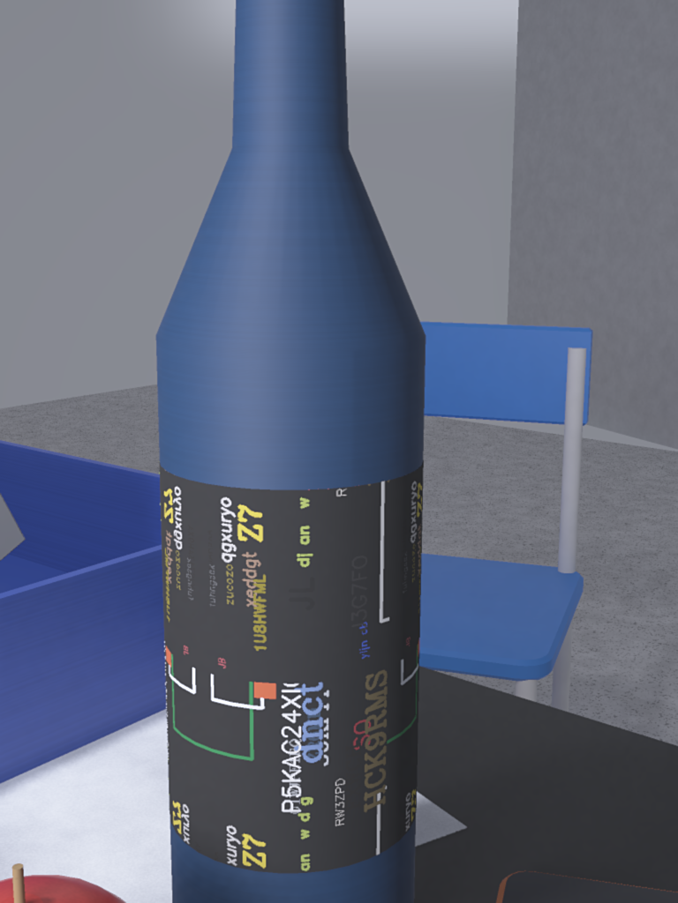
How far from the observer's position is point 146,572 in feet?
1.63

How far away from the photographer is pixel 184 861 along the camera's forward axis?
0.34 metres

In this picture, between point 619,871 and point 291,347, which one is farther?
point 619,871

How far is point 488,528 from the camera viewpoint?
376.0 centimetres

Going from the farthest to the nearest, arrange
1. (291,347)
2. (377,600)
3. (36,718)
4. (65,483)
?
(65,483)
(36,718)
(377,600)
(291,347)

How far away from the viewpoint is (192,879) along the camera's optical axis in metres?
0.34

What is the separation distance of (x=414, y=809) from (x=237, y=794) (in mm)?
60

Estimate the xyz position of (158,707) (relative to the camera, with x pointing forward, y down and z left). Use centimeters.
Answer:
(51.5, 11.4, 8.0)

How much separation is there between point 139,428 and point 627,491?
2.30m

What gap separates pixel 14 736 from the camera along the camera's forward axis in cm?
45.4

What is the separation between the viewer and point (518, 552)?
138.06 inches

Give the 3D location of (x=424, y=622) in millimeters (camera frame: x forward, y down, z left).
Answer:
(1631, 241, -120)

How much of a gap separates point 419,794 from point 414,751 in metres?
0.11

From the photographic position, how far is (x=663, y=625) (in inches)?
114.44

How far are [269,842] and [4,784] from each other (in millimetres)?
173

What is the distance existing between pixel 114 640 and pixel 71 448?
457.4cm

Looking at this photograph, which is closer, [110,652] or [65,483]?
[110,652]

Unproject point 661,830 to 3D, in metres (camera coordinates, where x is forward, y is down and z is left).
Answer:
(0.421, 0.138, -0.117)

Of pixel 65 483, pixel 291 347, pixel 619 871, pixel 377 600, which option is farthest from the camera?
pixel 65 483

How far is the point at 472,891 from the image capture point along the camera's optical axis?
38.3cm

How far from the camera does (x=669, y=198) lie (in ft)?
16.03

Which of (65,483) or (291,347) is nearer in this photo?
(291,347)
